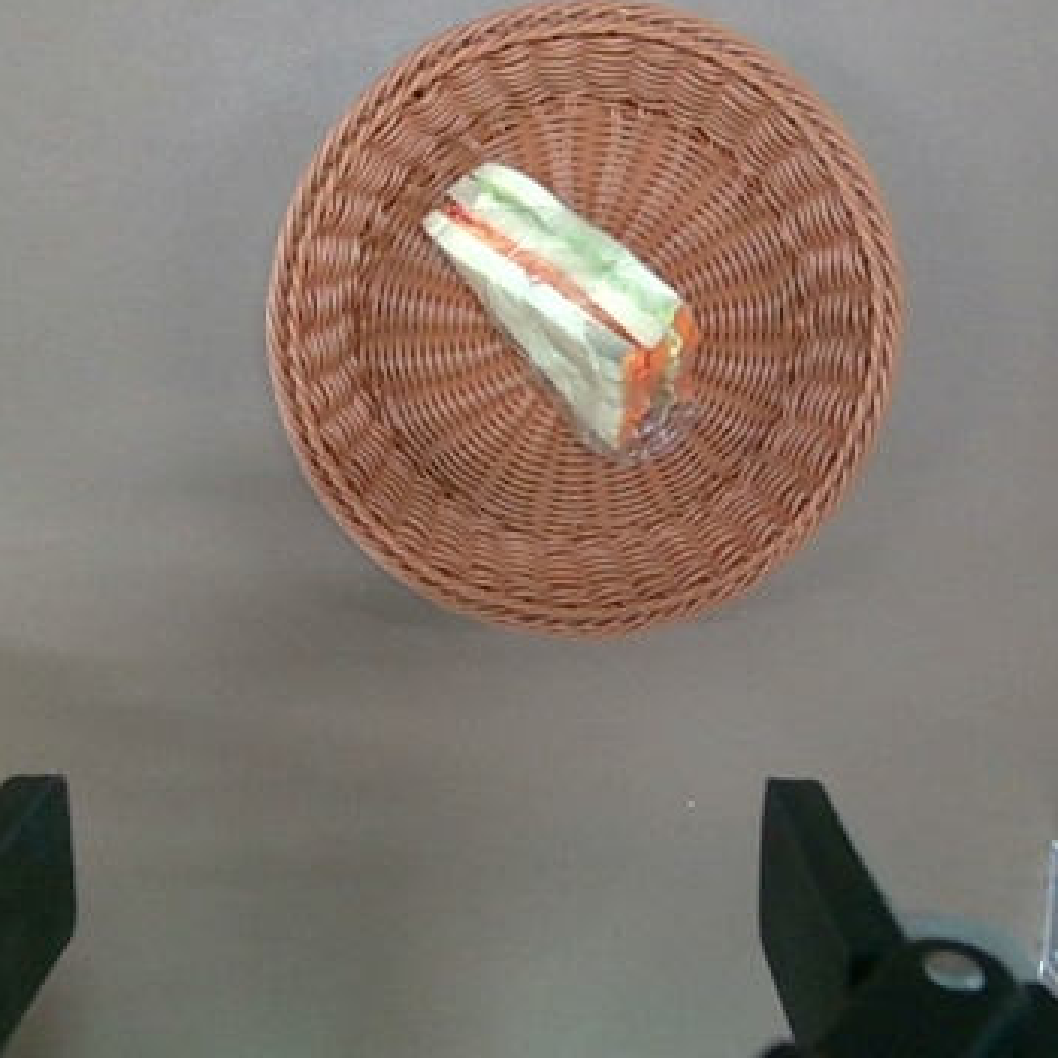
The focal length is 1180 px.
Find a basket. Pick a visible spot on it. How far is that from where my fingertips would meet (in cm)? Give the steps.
Where the fingertips would meet: pixel (426, 796), depth ≈ 16.3 cm
Basket: pixel (379, 476), depth ≈ 57.4 cm
Ahead = object depth - fingertip depth = 57.4 - 16.3 = 41.1 cm
Right of the fingertips ≈ -5.3 cm
Down from the fingertips ≈ -2.5 cm
Total distance = sqrt(ahead^2 + right^2 + down^2) = sqrt(41.1^2 + (-5.3)^2 + (-2.5)^2) = 41.5 cm
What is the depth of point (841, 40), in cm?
56.9
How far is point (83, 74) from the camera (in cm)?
56.9
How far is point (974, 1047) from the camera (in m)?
0.094
